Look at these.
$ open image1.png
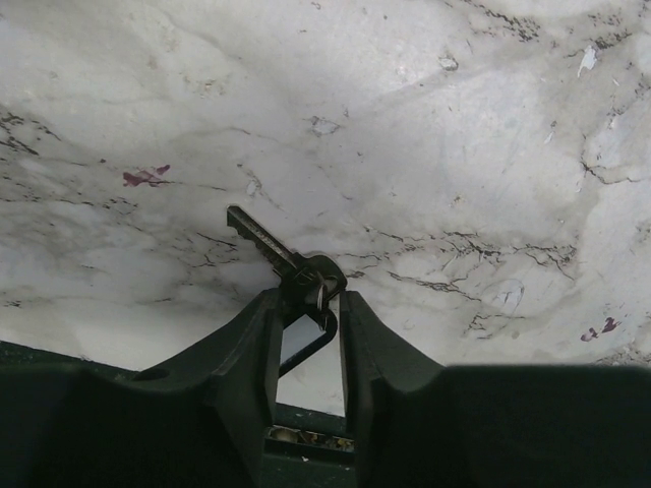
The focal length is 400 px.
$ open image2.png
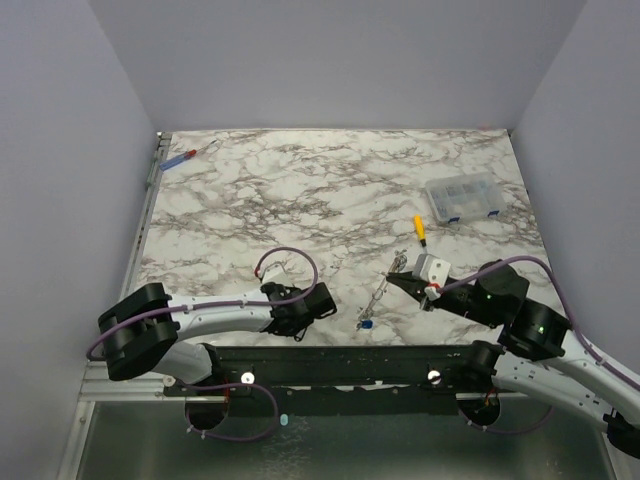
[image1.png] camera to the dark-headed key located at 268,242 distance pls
14.2 cm.
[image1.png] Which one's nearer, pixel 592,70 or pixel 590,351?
Pixel 592,70.
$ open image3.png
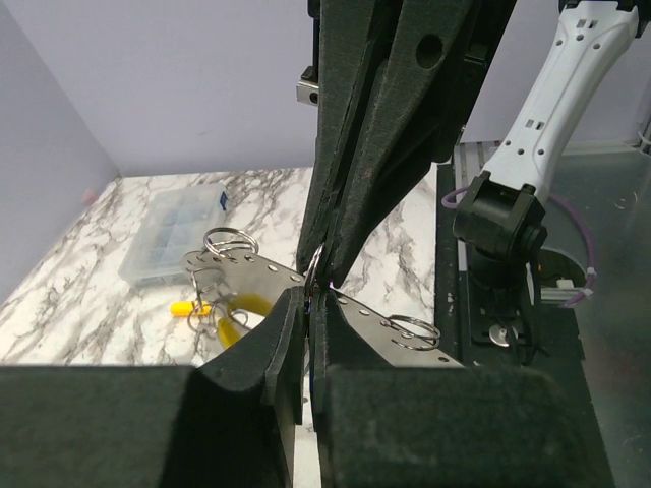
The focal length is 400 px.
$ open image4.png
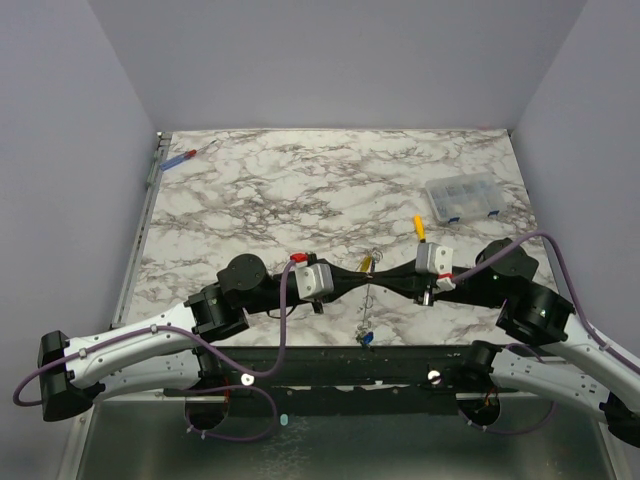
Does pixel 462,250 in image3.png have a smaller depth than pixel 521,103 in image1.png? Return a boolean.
False
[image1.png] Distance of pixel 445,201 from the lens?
14.9 cm.
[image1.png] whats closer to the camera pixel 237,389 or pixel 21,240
Pixel 237,389.
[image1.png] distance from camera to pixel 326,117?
12.7 cm.
